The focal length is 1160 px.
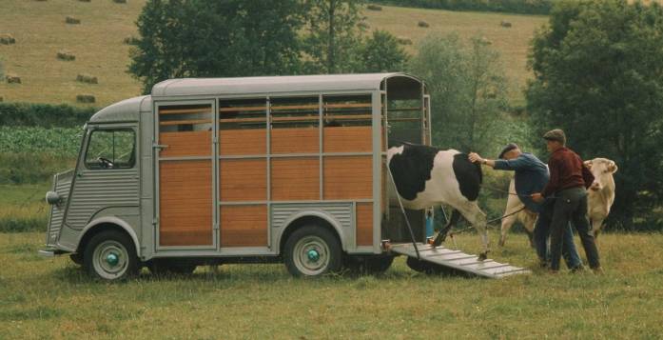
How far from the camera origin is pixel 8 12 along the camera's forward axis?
79125 mm

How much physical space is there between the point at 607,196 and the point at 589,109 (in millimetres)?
25139

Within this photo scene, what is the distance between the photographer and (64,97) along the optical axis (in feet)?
197

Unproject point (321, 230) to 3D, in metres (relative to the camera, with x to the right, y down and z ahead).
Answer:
(-0.14, 0.89, 17.25)

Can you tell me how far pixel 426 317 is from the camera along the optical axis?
42.4 ft

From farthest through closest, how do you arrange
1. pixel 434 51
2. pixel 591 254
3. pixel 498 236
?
pixel 434 51 → pixel 498 236 → pixel 591 254

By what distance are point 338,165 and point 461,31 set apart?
62085 mm

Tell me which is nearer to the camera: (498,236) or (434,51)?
(498,236)

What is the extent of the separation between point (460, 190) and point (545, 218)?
142cm

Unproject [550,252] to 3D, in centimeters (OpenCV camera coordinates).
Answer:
(318, 120, 1691)

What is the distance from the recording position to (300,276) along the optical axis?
17234 millimetres

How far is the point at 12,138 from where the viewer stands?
5391 cm

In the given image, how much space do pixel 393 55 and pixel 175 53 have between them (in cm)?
1640

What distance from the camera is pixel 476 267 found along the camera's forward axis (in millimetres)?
16812

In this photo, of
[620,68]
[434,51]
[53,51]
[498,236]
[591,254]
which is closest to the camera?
[591,254]

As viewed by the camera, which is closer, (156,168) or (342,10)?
(156,168)

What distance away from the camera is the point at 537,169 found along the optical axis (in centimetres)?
1727

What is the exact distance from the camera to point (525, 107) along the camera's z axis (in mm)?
49844

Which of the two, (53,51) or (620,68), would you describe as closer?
(620,68)

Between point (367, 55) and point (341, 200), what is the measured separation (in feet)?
173

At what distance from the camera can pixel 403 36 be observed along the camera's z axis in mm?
77438

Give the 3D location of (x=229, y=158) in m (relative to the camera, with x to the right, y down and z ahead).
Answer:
(-1.53, -0.17, 17.53)

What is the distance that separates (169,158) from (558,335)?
807 centimetres
